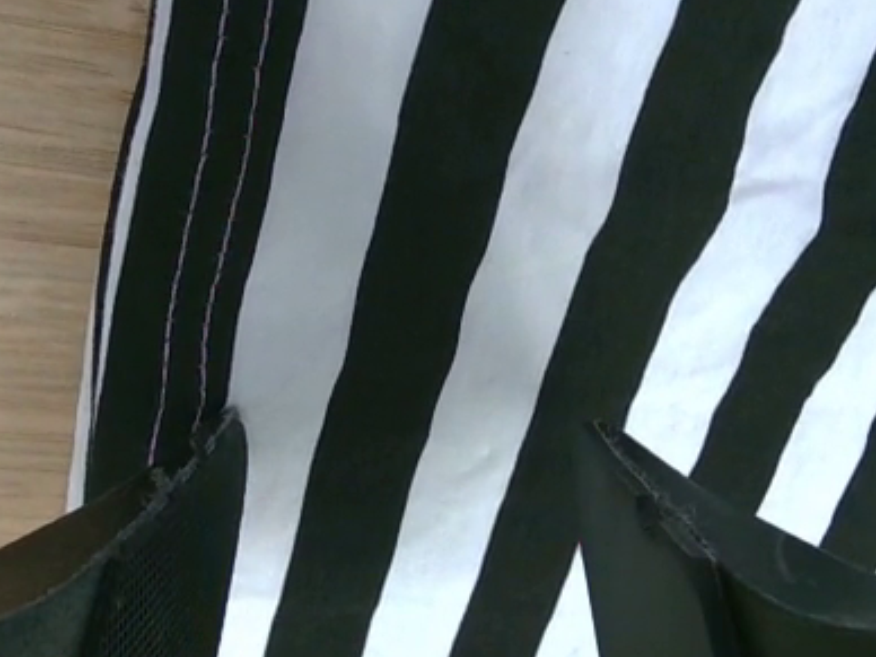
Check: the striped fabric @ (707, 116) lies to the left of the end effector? No
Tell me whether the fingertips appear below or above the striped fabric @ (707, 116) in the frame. The fingertips appear below the striped fabric @ (707, 116) in the frame.
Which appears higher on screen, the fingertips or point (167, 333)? Point (167, 333) is higher in the picture.
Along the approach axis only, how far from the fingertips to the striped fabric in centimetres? 3.9 centimeters ahead.
